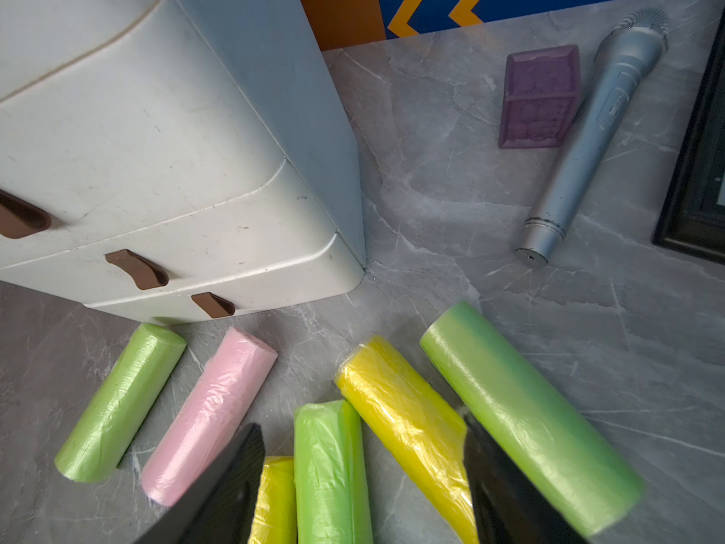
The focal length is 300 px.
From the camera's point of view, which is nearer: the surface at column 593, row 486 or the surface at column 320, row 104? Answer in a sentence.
Of the two, the surface at column 593, row 486 and the surface at column 320, row 104, the one nearest the camera is the surface at column 593, row 486.
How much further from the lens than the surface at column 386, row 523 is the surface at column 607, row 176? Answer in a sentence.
Behind the surface at column 386, row 523, at a greater camera distance, sits the surface at column 607, row 176, by 1.5 inches.
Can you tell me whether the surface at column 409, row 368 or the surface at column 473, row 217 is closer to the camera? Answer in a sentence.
From the camera's viewpoint, the closer of the surface at column 409, row 368 and the surface at column 473, row 217 is the surface at column 409, row 368.
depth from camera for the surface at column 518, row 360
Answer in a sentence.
Measured from the camera, the surface at column 518, row 360 is 7.8 inches away.
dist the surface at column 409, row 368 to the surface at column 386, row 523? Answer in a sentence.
Between the surface at column 409, row 368 and the surface at column 386, row 523, the distance is 4.1 inches.
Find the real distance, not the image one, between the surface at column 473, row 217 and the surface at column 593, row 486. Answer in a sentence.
The real-world distance between the surface at column 473, row 217 and the surface at column 593, row 486 is approximately 7.8 inches.
